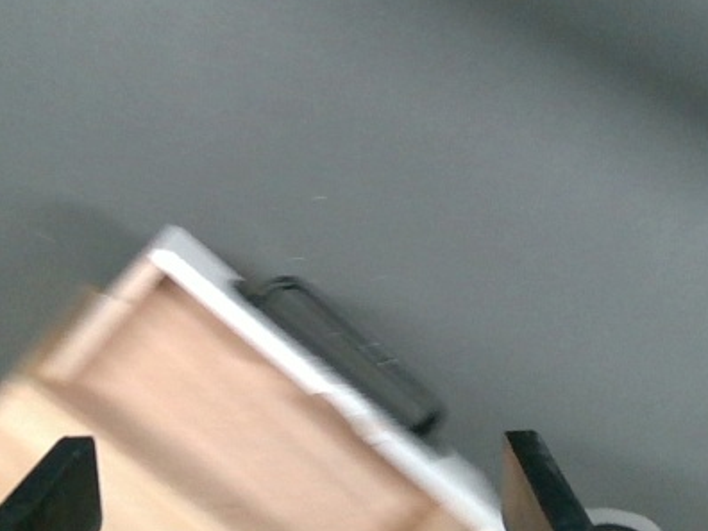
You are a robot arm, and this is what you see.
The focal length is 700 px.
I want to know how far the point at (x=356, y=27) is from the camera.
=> 59.0 cm.
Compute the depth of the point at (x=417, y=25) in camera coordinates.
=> 59.8 cm.
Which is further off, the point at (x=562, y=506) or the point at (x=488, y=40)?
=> The point at (x=488, y=40).
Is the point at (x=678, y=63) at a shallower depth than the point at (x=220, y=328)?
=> No.
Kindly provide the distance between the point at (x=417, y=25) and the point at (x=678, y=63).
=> 25.6 cm.
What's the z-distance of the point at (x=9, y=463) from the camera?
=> 42.2 cm.
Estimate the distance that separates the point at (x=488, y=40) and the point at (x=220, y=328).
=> 34.6 cm.
